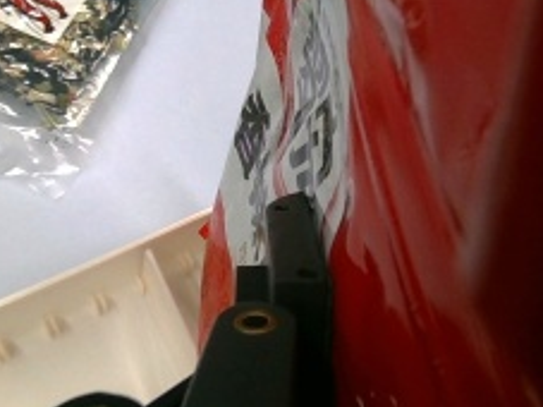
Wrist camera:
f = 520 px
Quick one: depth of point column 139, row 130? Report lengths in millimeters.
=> 327
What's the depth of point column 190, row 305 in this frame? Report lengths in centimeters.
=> 28.4
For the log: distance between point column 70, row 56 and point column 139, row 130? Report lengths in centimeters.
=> 6.1
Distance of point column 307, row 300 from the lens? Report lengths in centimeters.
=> 8.4
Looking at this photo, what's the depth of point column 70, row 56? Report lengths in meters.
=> 0.316
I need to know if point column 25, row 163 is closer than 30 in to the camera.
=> Yes
